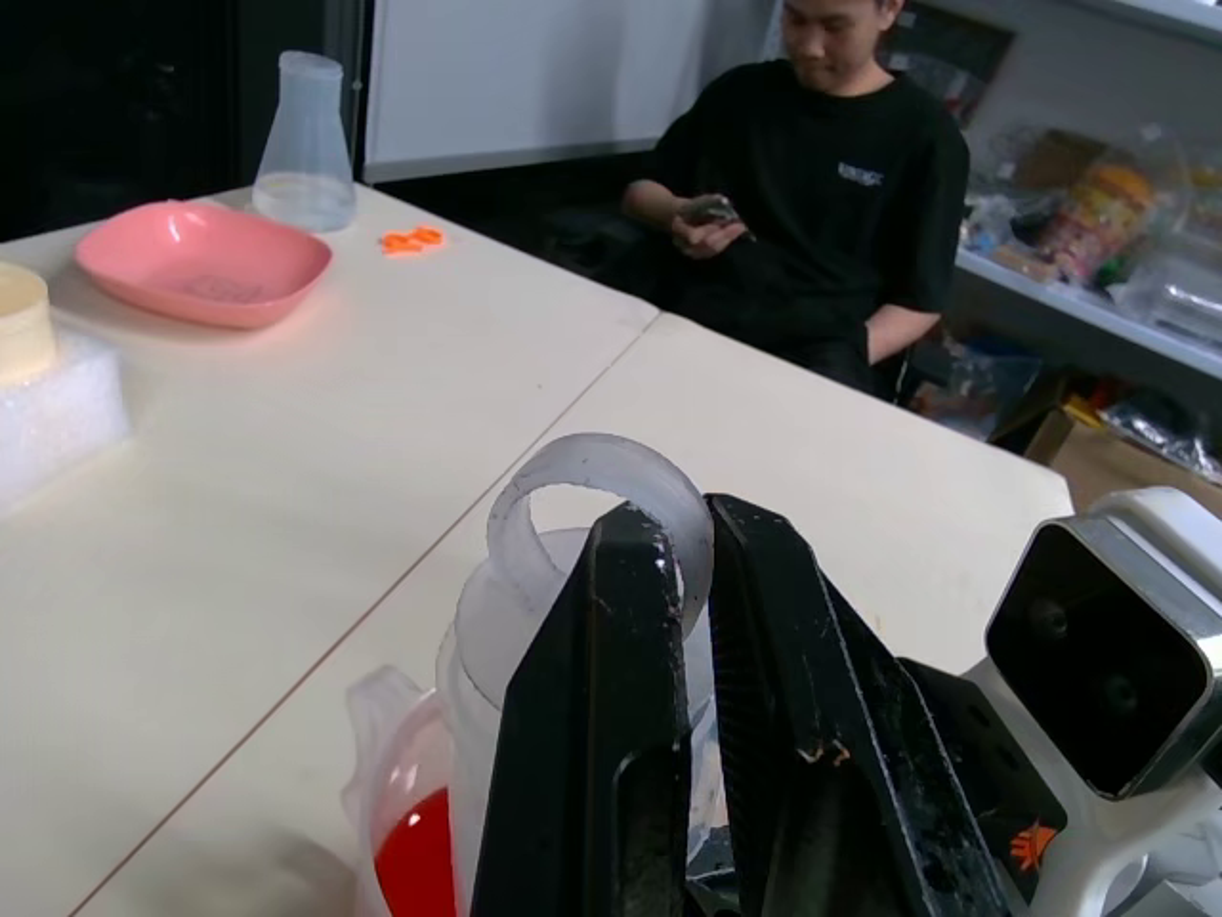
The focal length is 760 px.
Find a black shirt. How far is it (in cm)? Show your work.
Position in the image: (846, 190)
Endpoints: (673, 192), (957, 229)
Size in the image = √((957 - 673)² + (229 - 192)²) = 286 px
Physical size ≈ 45.5 cm
Distance = focal length × physical size / size in the image = 760 × 45.5 / 286 = 120.9 cm
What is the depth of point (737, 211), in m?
1.220
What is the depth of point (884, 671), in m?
0.069
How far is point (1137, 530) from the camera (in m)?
0.143
